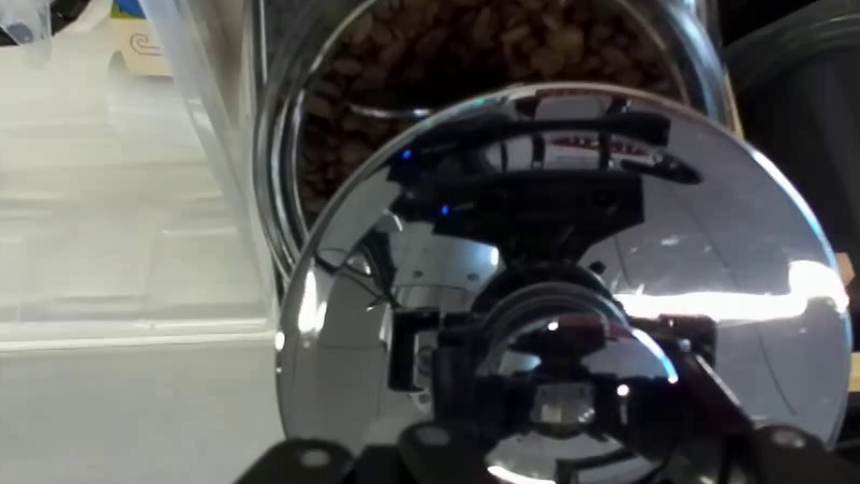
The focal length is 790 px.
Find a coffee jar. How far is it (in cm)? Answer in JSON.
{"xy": [468, 14], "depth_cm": 21.6}
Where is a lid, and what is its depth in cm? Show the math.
Position in the image: (706, 245)
Edge pixels: (297, 269), (832, 258)
Size in pixels = √((832 - 297)² + (269 - 258)²) = 535 px
Real size ≈ 11.7 cm
Distance = focal length · real size / size in pixels = 790 · 11.7 / 535 = 17.3 cm
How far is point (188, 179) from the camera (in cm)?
43.1
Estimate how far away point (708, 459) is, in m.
0.138
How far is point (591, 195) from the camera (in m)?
0.169
